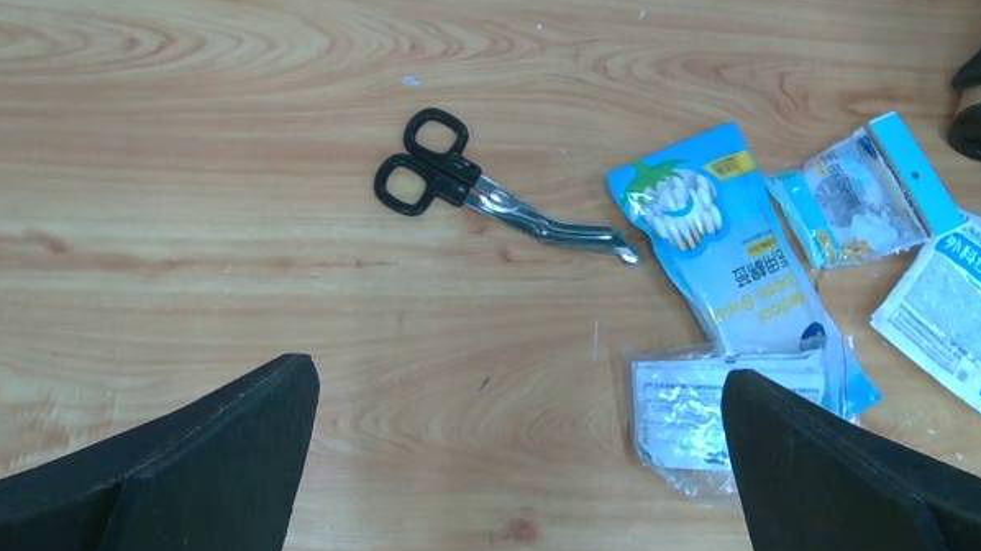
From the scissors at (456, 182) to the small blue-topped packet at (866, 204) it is 9.1 inches.
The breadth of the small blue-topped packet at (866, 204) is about 2.7 inches.
